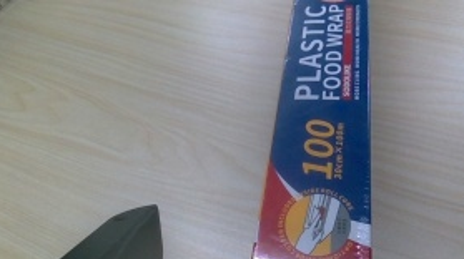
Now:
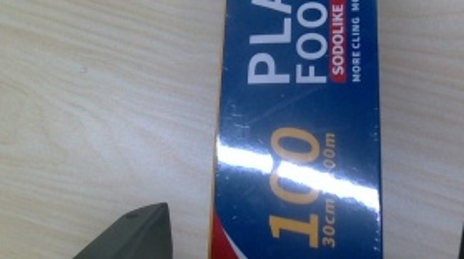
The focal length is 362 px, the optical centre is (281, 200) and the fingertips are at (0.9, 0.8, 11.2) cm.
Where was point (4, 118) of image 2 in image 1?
[123, 137]
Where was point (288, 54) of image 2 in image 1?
[318, 86]
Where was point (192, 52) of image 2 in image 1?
[254, 105]
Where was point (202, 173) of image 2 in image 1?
[252, 174]
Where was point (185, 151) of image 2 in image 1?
[243, 160]
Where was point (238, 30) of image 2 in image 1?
[291, 74]
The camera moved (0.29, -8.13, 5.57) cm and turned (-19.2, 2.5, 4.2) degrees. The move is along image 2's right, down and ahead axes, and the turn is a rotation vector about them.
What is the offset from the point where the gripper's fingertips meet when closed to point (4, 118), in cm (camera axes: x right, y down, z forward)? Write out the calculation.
Same point in image 1: (123, 137)
Lens distortion: small
Without the rotation = (123, 137) rotated by (19.2, -2.5, -4.2) degrees = (73, 11)
Shift in y = 11 − 118 = -107 px
Pixels from centre = 11 − 200 = -189 px
Depth = (focal length × move down − pixels from centre × move ahead) / shift = (362 × (-8.13) − (-189) × 5.57) / (-107) = (-2943.06 − (-1052.73)) / (-107) = -1890.33 / (-107) = 17.7 cm
Right of the camera ≈ -13.7 cm
Down from the camera ≈ -4.0 cm
From the fingertips = (right, down, depth) − fingertips = (-13.7, -4.0, 17.7) − (0.9, 0.8, 11.2) = (-14.6, -4.8, 6.5) cm
Between the fingers? no
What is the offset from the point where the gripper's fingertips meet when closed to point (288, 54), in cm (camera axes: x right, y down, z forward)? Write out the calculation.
Same point in image 1: (318, 86)
Lens distortion: small
Without the rotation = (318, 86) rotated by (19.2, -2.5, -4.2) degrees = (292, -71)
Shift in y = -71 − 54 = -125 px
Pixels from centre = -71 − 200 = -271 px
Depth = (focal length × move down − pixels from centre × move ahead) / shift = (362 × (-8.13) − (-271) × 5.57) / (-125) = (-2943.06 − (-1509.47)) / (-125) = -1433.59 / (-125) = 11.5 cm
Right of the camera = (x − centre x) × depth / focal length = (288 − 281) × 11.5 / 362 = 0.2 cm
Down from the camera = (y − centre y) × depth / focal length = (54 − 200) × 11.5 / 362 = -4.6 cm
From the fingertips = (right, down, depth) − fingertips = (0.2, -4.6, 11.5) − (0.9, 0.8, 11.2) = (-0.7, -5.4, 0.3) cm
Between the fingers? no
